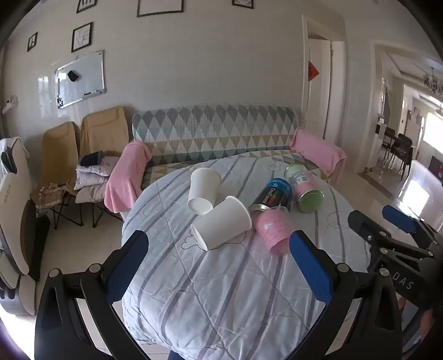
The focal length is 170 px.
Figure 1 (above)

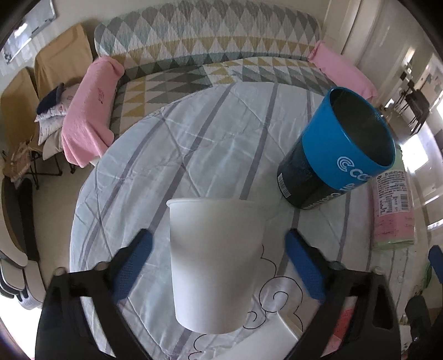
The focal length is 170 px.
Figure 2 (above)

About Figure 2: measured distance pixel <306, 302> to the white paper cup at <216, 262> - 4.8 inches.
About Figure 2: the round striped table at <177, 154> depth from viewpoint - 7.0 inches.
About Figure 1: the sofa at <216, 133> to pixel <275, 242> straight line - 50.3 inches.
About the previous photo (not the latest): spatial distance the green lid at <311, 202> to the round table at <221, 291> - 10.2 inches.
